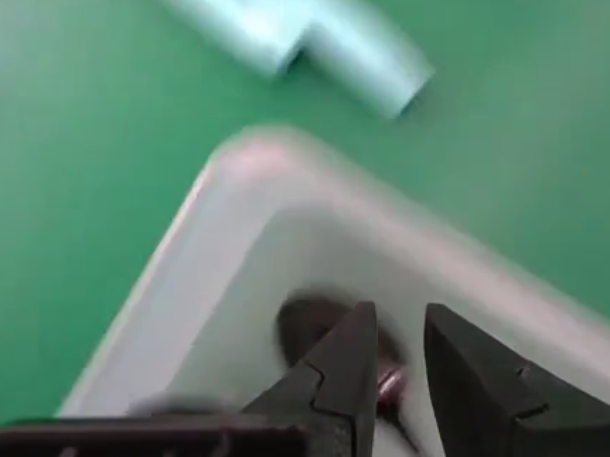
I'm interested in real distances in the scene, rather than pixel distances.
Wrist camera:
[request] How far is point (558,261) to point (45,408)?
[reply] 8.6 inches.
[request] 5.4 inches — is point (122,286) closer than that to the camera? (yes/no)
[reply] No.
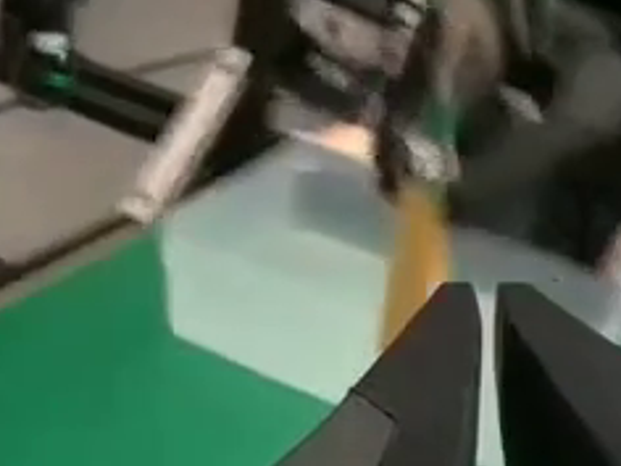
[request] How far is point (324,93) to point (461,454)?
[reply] 9.3 inches.
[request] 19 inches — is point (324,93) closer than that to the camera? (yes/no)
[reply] Yes.
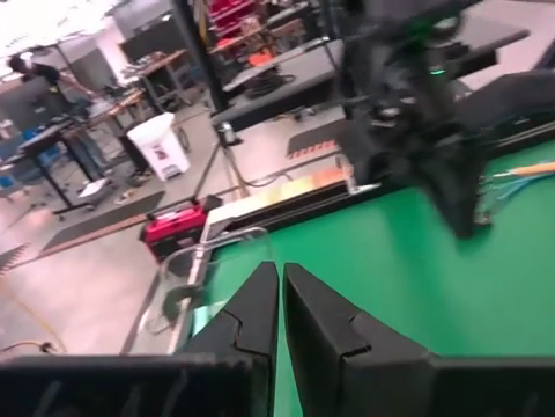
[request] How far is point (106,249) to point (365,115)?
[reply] 127.6 inches.
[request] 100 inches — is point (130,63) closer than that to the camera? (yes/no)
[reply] No.
